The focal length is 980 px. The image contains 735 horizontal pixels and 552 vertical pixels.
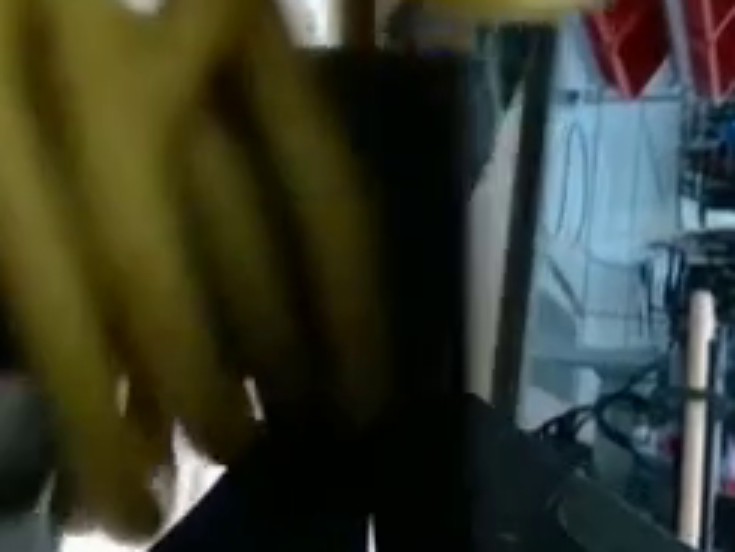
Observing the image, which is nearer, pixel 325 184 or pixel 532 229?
pixel 325 184

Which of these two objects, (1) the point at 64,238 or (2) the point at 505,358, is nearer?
(1) the point at 64,238

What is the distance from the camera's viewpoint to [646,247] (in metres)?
4.703

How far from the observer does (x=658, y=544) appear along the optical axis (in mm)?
67

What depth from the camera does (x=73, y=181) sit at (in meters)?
0.078

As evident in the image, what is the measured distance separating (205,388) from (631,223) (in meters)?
4.794

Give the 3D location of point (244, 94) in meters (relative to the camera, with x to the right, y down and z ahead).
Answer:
(-0.011, -0.016, 0.082)

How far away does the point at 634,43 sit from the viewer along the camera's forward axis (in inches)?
142.32

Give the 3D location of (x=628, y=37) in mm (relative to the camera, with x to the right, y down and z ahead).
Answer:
(937, -867, 3556)

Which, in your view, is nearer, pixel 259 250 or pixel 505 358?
pixel 259 250

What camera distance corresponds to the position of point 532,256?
65.8 cm

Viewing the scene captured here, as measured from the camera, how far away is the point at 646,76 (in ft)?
12.383

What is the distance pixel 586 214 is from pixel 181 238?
179.07 inches

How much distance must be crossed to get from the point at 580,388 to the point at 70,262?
9.902 feet

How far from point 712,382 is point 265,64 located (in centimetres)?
254.0

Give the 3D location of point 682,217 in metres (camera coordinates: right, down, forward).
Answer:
(1.478, -0.285, 4.725)

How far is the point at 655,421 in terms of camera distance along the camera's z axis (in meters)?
2.725

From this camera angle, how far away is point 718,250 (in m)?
4.622

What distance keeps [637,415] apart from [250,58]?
279.9 cm

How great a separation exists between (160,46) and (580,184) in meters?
4.498

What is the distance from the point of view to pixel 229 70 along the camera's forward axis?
0.267ft
